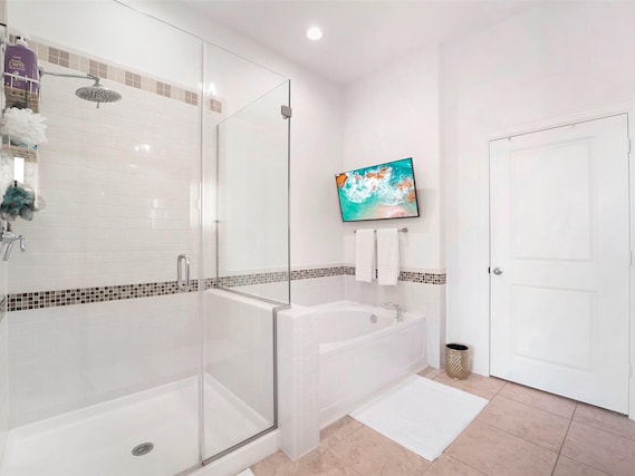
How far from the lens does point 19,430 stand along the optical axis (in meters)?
1.64

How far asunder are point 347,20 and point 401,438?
294 cm

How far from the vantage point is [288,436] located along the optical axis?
5.44ft

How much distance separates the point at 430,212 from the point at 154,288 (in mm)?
2277

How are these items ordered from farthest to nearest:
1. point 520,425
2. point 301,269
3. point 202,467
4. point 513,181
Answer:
point 301,269 → point 513,181 → point 520,425 → point 202,467

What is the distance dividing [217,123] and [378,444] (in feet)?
7.19

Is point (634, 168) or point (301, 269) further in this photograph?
point (301, 269)

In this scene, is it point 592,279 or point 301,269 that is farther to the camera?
point 301,269

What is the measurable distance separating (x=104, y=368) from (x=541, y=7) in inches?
151

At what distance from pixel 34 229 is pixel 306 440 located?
73.5 inches

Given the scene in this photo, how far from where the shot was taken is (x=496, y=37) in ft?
8.16

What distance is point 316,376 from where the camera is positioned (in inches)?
67.8

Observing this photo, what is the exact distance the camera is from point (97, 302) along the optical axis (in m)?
1.90

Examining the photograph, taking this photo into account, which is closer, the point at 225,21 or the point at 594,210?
the point at 594,210

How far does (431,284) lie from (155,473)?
228 centimetres

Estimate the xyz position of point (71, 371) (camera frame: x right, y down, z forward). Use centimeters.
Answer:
(-143, 78, 182)

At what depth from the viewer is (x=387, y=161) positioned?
3067 mm

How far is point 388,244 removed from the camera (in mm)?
2903

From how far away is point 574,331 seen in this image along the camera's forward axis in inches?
84.0

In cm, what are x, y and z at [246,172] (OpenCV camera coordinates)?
(-48, -44, 209)

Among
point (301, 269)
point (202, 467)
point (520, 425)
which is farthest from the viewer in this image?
point (301, 269)

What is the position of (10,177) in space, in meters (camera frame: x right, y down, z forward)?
(-1.34, -0.26, 1.36)

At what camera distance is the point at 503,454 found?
64.1 inches
